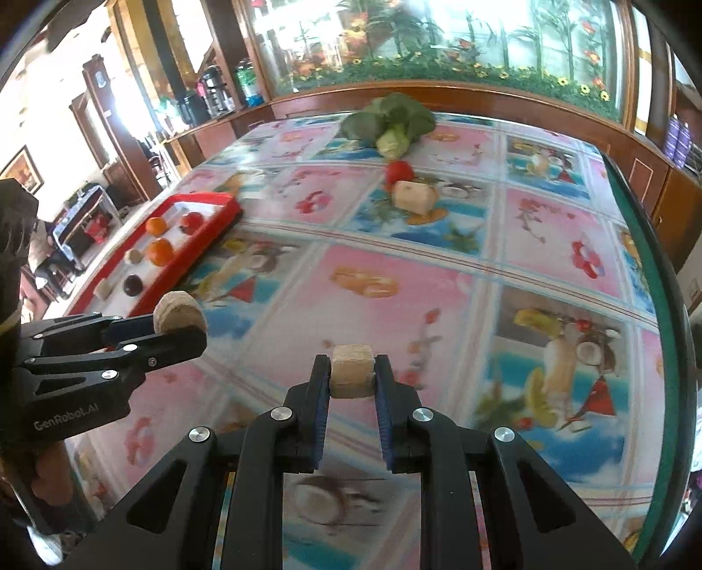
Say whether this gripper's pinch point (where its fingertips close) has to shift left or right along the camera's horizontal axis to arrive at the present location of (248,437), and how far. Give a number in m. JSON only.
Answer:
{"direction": "left", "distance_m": 0.029}

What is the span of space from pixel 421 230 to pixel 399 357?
4.71 inches

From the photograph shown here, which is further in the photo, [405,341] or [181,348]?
[405,341]

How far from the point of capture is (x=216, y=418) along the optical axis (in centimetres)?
15.3

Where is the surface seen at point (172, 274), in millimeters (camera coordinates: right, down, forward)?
(-178, -18, 229)

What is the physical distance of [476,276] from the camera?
0.18 metres

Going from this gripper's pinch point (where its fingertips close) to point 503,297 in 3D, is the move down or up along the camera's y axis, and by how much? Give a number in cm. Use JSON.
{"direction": "up", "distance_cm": 3.3}

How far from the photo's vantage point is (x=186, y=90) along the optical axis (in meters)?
1.38

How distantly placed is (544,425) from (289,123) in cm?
66.1

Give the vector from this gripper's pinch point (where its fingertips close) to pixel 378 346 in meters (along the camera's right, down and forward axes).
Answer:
(0.018, -0.002, 0.038)

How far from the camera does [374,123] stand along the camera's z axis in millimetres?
303

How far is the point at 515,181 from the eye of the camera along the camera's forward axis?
0.835 ft

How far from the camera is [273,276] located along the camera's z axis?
0.23 m

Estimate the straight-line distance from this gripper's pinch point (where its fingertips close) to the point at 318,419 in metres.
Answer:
0.05

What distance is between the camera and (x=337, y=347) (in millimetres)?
118

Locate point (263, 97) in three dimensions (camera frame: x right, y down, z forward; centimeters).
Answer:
(-46.8, -107.6, 114.8)

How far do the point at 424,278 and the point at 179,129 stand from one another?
2.09 meters

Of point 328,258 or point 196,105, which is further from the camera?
point 196,105

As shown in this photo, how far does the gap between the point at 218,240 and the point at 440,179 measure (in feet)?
0.87

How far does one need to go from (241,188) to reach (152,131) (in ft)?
6.93

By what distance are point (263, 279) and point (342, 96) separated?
3.970ft

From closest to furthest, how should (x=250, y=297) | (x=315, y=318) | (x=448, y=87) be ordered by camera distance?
(x=315, y=318) < (x=250, y=297) < (x=448, y=87)

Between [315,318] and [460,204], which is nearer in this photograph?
[315,318]

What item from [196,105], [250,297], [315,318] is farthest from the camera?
[196,105]

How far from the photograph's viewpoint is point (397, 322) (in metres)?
0.17

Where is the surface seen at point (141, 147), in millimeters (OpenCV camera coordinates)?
(-2862, -2003, 2481)

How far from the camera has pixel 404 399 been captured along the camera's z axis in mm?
85
